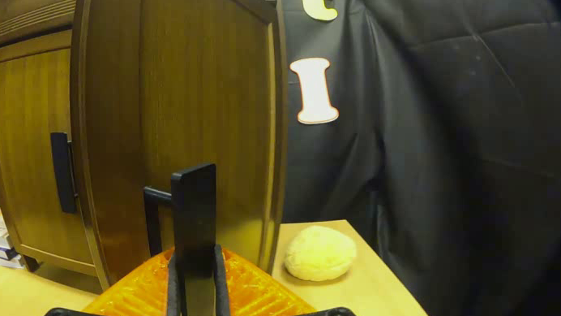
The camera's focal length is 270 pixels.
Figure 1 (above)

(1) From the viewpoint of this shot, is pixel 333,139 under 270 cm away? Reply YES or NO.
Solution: YES
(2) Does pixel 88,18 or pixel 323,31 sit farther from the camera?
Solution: pixel 323,31
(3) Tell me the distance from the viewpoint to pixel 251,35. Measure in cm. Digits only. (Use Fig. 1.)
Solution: 26.5
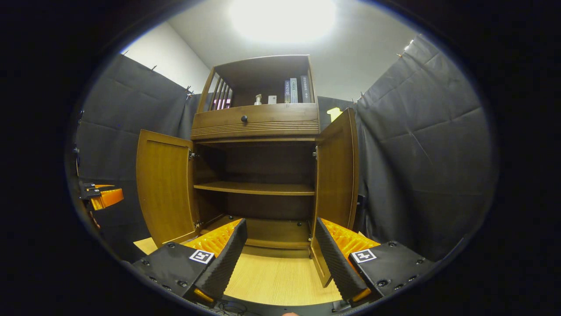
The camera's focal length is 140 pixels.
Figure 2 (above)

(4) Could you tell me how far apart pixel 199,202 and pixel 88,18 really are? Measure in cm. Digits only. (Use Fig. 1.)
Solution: 11.8
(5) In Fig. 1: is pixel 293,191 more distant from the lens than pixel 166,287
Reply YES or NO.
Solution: YES
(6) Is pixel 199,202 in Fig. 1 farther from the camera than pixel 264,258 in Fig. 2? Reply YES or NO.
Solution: NO
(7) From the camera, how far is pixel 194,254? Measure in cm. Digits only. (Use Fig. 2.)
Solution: 5.8
